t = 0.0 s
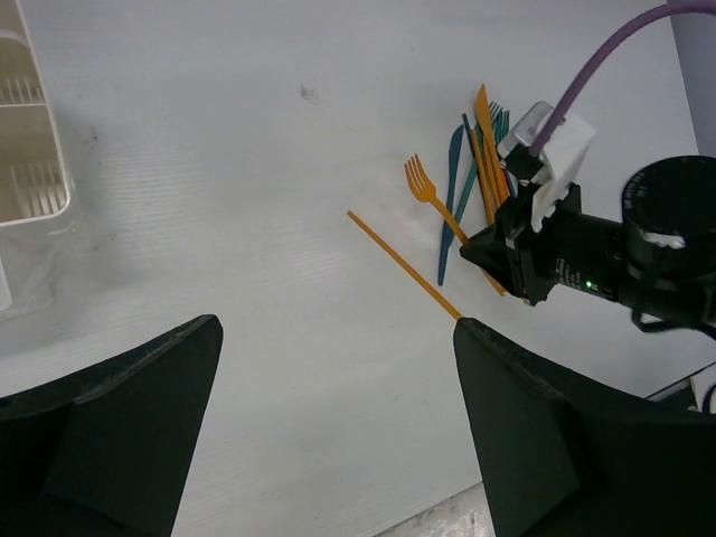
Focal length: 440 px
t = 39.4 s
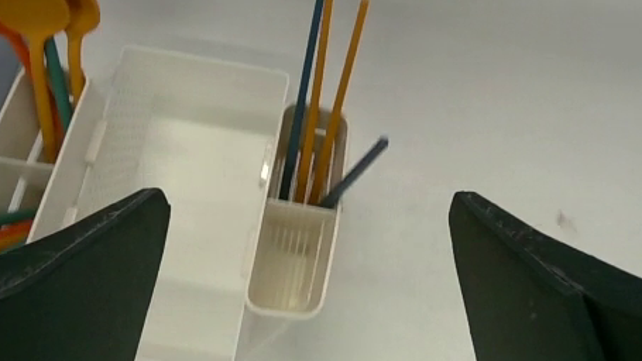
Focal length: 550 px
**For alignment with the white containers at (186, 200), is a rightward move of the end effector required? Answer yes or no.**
no

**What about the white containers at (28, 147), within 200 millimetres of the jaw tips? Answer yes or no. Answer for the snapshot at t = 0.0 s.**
no

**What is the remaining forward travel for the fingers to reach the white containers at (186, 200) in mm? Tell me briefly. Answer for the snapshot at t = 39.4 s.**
164 millimetres ahead.

